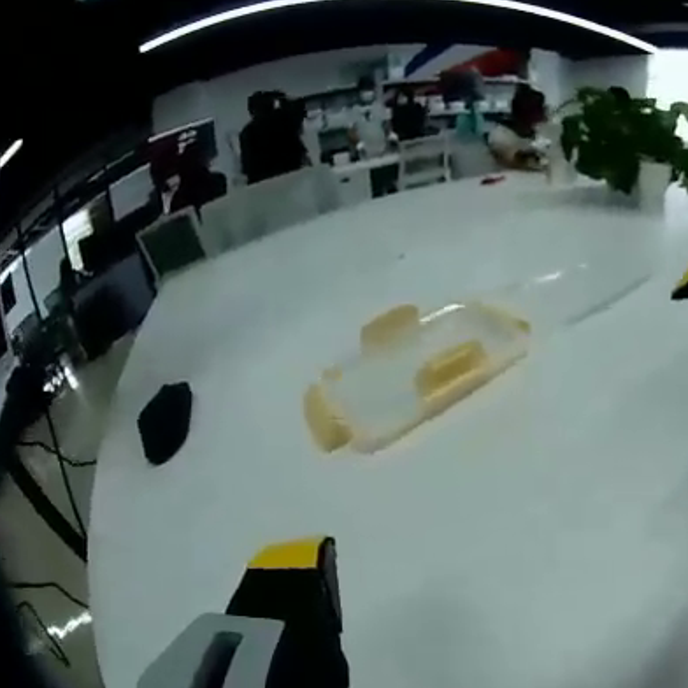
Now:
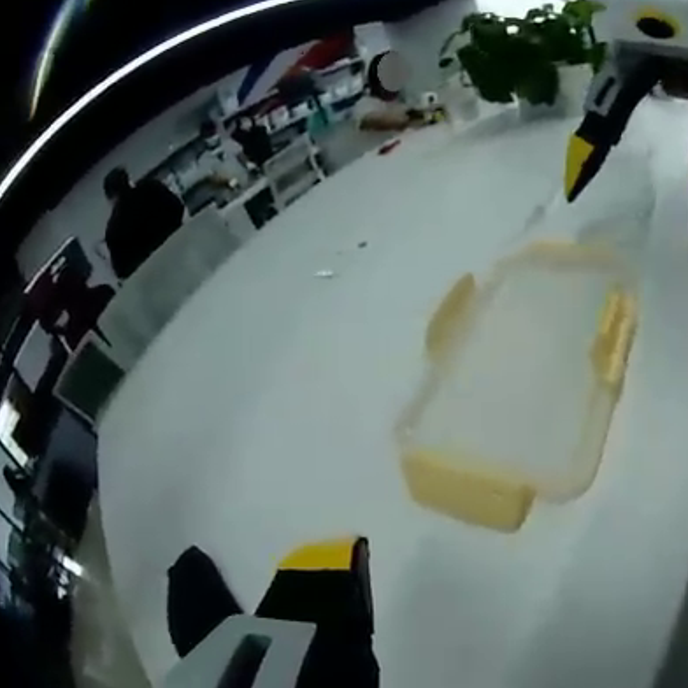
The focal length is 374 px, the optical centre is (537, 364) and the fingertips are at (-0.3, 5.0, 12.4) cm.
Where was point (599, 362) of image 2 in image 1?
[423, 387]
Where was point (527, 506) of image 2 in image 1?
[341, 442]
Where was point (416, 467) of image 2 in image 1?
[312, 396]
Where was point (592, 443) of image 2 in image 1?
[397, 431]
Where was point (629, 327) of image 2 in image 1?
[473, 379]
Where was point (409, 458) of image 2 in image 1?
[312, 393]
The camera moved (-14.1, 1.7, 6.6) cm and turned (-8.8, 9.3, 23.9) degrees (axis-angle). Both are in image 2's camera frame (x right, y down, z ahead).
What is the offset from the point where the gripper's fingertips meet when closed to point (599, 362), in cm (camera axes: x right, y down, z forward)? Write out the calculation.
In image 1: (423, 387)
Lens distortion: small
Without the rotation = (423, 387) rotated by (8.8, -9.3, -23.9) degrees = (364, 390)
Disparity in x = 364 − 599 = -235 px
Pixels from centre = 364 − 537 = -173 px
Depth = (focal length × move right − pixels from centre × move ahead) ÷ disparity = (374 × (-14.1) − (-173) × 6.6) ÷ (-235) = (-5273.4 − (-1141.8)) ÷ (-235) = -4131.6 ÷ (-235) = 17.6 cm
Right of the camera = (x − centre x) × depth ÷ focal length = (599 − 537) × 17.6 ÷ 374 = 2.9 cm
Down from the camera = (y − centre y) × depth ÷ focal length = (362 − 364) × 17.6 ÷ 374 = -0.1 cm
From the fingertips = (right, down, depth) − fingertips = (2.9, -0.1, 17.6) − (-0.3, 5.0, 12.4) = (3.2, -5.1, 5.2) cm
Would the fingertips close on that exact spot? no
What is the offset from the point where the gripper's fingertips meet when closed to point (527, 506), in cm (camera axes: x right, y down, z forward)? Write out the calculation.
In image 1: (341, 442)
Lens distortion: too large to triangulate
Depth by eye ≈ 15.3 cm
Right of the camera ≈ -0.4 cm
Down from the camera ≈ 6.1 cm
From the fingertips = (right, down, depth) − fingertips = (-0.4, 6.1, 15.3) − (-0.3, 5.0, 12.4) = (-0.1, 1.1, 2.9) cm
Would the fingertips close on that exact spot? no
